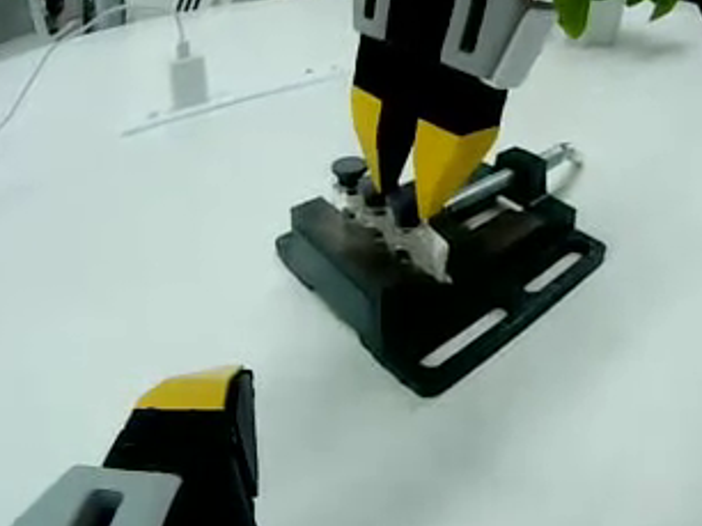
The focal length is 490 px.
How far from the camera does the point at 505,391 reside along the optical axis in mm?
202

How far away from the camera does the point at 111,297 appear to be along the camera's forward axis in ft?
0.87

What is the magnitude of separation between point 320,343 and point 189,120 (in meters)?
0.32

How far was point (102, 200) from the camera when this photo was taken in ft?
1.13

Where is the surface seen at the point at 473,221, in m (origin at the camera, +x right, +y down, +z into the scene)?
(0.067, -0.023, 0.260)

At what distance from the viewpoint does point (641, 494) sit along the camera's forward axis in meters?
0.15

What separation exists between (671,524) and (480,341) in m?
0.12

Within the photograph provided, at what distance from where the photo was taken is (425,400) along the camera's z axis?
20.4cm

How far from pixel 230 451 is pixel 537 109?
0.46 m

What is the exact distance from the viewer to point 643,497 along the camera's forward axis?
0.491 feet

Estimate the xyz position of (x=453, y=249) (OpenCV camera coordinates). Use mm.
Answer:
(46, -6, 217)

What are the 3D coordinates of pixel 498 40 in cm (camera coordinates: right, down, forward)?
(4.3, -6.8, 13.2)

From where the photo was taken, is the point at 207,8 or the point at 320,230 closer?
the point at 320,230

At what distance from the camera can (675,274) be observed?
0.798 feet

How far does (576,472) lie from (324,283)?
142mm

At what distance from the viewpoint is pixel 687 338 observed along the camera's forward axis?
20.5cm

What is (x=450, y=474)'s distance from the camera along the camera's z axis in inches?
6.90

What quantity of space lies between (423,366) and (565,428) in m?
0.07

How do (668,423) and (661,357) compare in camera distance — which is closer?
(668,423)

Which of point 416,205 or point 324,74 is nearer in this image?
point 416,205

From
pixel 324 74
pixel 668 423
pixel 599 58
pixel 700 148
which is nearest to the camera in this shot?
pixel 668 423

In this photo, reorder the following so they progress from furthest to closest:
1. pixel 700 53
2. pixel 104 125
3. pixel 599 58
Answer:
pixel 700 53 > pixel 599 58 > pixel 104 125

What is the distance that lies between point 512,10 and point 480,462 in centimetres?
16.5
